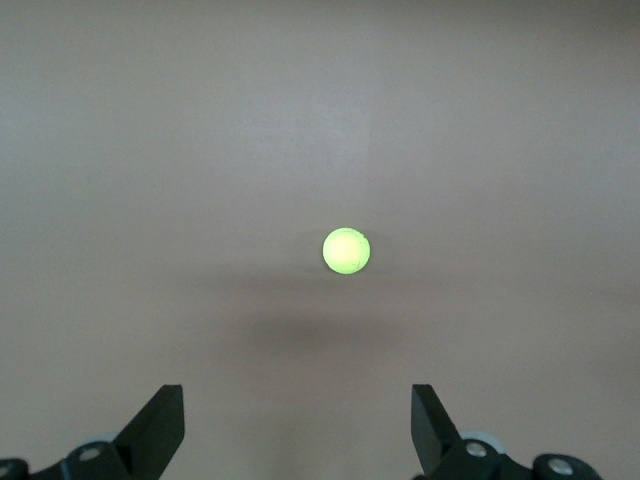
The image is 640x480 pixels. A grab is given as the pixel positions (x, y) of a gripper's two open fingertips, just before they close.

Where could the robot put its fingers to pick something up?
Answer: [[318, 259], [373, 238]]

